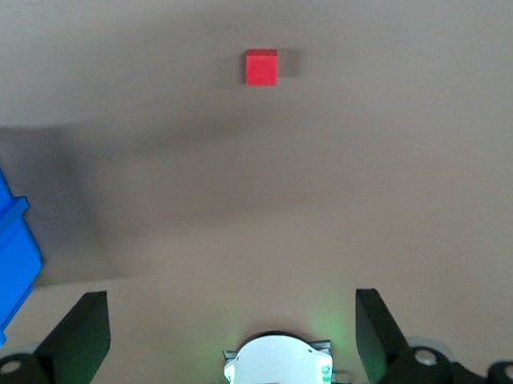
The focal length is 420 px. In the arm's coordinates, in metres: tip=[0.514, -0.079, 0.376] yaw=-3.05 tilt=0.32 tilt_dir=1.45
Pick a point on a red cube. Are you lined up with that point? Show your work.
Red cube: pixel (260, 67)
Going straight down, the gripper lands at: (268, 72)
Offset right in the image: about -0.009 m
Offset up in the image: about 0.005 m
Image right, in the arm's axes = (cos(yaw), sin(yaw)) = (cos(-3.05), sin(-3.05)) = (-0.996, -0.091)
Image up, in the arm's axes = (-sin(yaw), cos(yaw)) = (0.091, -0.996)
Move = offset right * image right + offset up * image up = -0.009 * (-0.996, -0.091) + 0.005 * (0.091, -0.996) = (0.009, -0.004) m
New position = tip + move = (0.514, -0.079) + (0.009, -0.004) = (0.523, -0.083) m
Distance to move = sqrt(0.009^2 + (-0.004)^2) = 0.010 m
Lined up (within 0.02 m)? 0.010 < 0.02, so yes
